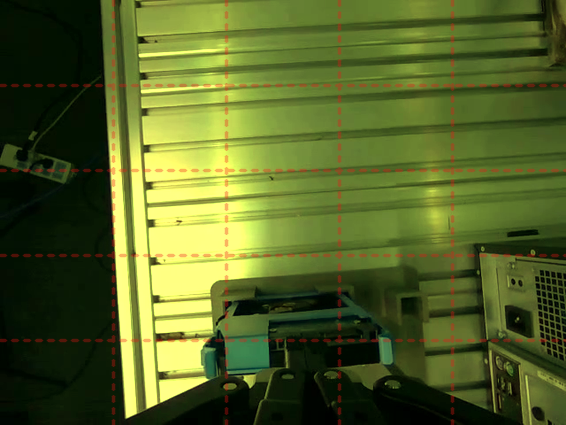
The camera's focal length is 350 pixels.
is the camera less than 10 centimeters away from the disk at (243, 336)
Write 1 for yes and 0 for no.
0

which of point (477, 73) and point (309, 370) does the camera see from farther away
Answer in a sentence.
I think point (477, 73).

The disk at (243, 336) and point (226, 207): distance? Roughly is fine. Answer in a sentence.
I get 19 centimeters.

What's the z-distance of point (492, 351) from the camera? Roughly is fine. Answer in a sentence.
I'd estimate 36 centimeters.

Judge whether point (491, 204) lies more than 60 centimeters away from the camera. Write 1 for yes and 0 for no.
0

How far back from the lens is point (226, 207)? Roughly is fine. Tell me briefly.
Looks like 37 centimeters.

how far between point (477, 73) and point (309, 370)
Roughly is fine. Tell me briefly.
Straight line: 39 centimeters.

